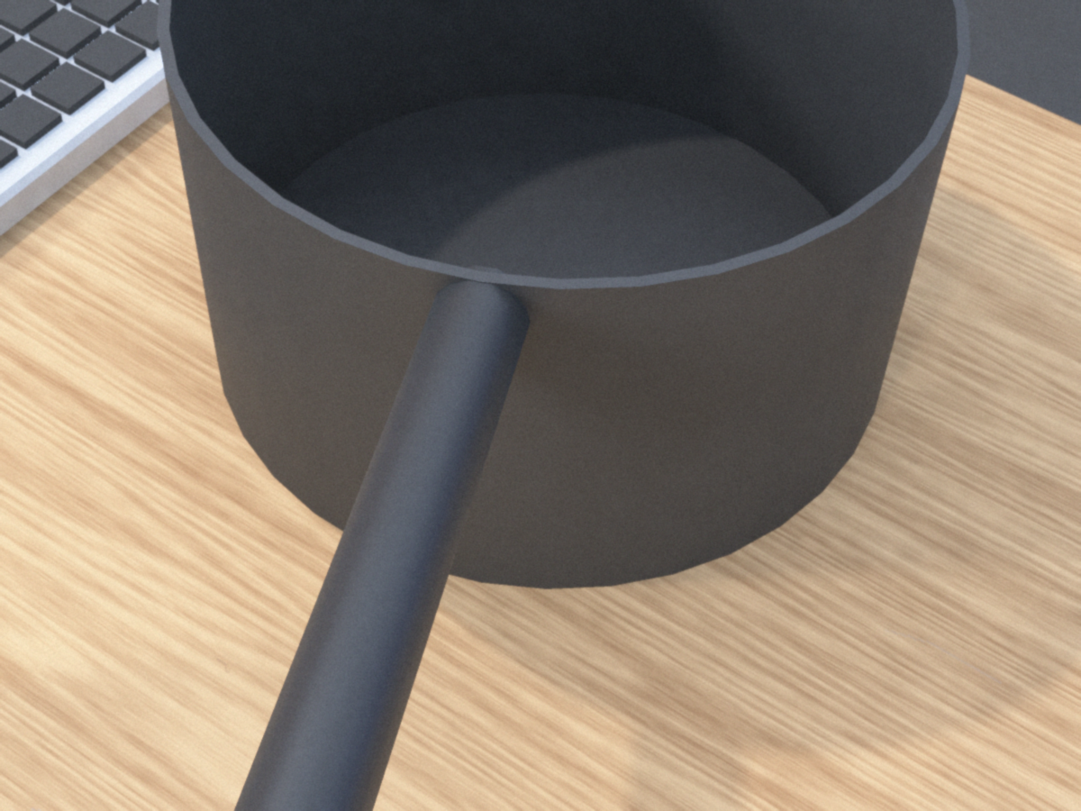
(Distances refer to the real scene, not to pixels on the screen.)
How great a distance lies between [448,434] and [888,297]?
15.2 cm

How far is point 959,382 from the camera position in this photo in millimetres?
575

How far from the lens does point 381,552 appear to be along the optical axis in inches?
14.49

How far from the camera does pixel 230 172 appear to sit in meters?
0.457

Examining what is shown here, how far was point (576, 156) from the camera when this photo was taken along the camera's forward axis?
62.6 cm

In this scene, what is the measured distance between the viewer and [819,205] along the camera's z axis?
61.5 centimetres

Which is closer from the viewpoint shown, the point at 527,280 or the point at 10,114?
the point at 527,280

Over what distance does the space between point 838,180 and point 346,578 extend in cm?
28.5

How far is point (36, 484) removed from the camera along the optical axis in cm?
54.2

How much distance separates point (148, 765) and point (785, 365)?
0.593ft

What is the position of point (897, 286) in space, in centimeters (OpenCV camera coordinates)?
(8.9, -3.0, 50.4)

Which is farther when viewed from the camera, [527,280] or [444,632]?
[444,632]

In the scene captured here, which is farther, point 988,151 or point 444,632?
point 988,151

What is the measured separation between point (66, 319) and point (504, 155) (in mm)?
143

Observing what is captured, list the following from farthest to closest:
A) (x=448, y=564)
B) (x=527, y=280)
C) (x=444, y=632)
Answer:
(x=444, y=632) → (x=527, y=280) → (x=448, y=564)

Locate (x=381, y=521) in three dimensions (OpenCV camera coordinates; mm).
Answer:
(-29, 21, 375)

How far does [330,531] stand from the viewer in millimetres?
534

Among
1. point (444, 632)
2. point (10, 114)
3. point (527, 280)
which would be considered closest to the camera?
point (527, 280)

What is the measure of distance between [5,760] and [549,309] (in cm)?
17.5

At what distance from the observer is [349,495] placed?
0.519 m

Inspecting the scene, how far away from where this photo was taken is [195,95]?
53.0cm

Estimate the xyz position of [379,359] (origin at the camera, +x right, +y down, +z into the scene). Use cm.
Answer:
(-3.7, -1.1, 46.8)

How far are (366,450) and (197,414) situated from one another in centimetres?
8.1
